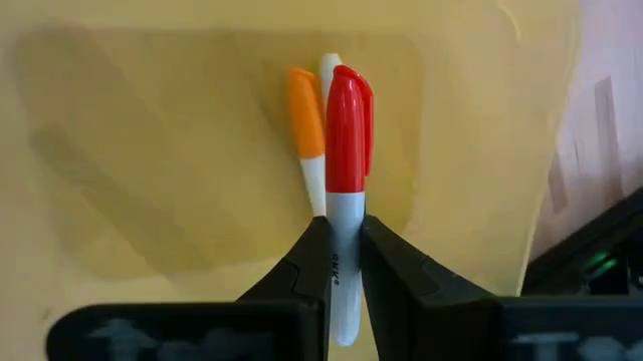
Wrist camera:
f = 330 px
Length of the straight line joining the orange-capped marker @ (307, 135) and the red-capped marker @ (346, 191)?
about 0.053 m
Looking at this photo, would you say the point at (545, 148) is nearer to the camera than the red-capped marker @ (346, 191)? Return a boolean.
false
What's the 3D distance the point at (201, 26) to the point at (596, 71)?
about 0.211 m
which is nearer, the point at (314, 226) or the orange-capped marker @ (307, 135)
the point at (314, 226)
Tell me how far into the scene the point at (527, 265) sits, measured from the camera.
about 0.222 m
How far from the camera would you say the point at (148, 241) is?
about 0.151 m
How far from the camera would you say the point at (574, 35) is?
about 0.173 m
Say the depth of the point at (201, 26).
about 0.128 m
